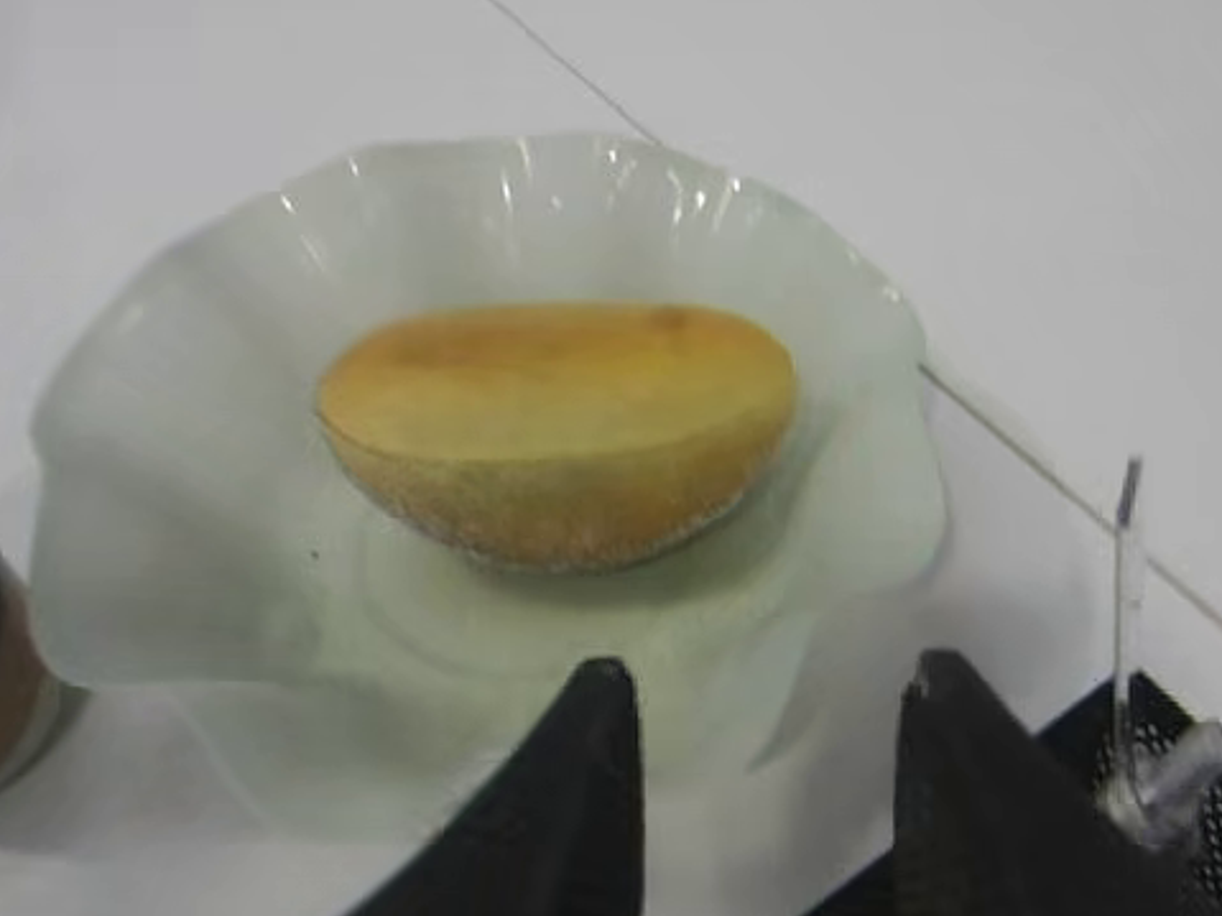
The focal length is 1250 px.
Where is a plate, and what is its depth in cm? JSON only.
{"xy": [358, 669], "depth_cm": 31.7}
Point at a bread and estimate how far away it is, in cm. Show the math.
Position in the image: (547, 437)
Edges: (327, 437), (781, 437)
Span in the image = 781 - 327 = 454 px
True span ≈ 11.0 cm
Distance from the camera = focal length * true span / span in the image = 1250 * 11.0 / 454 = 30.3 cm
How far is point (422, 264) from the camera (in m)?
0.374
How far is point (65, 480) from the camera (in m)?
0.288
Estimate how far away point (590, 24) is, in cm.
53.1
